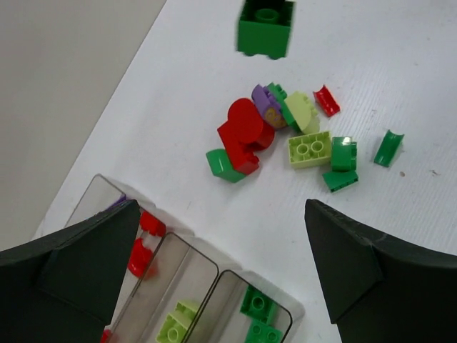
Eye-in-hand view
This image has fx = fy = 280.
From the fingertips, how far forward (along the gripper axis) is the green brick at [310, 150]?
13.7 centimetres
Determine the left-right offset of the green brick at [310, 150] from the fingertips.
9.6 centimetres to the right
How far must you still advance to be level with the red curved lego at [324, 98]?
19.6 centimetres
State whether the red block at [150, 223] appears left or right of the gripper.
left
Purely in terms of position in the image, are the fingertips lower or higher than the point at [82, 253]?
higher
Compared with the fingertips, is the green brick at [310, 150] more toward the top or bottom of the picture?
top
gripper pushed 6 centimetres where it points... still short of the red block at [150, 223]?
yes
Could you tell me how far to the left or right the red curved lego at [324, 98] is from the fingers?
11.8 centimetres to the right
